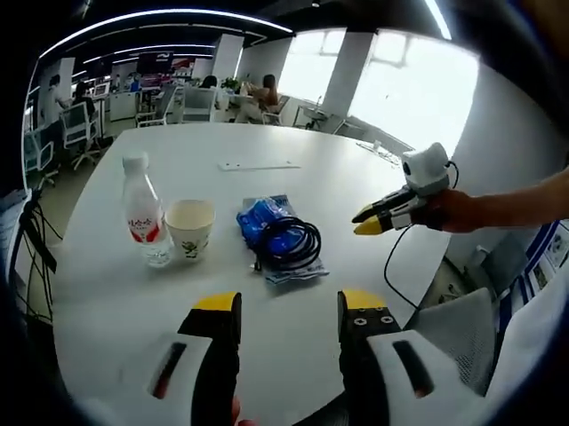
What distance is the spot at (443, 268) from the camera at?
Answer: approx. 1630 millimeters
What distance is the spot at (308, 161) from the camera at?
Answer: approx. 741 millimeters
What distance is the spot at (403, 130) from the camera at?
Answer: approx. 2071 millimeters
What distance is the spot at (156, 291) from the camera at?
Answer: approx. 199 millimeters
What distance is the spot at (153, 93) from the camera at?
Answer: approx. 2138 millimeters
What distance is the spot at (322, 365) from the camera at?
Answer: approx. 183 millimeters
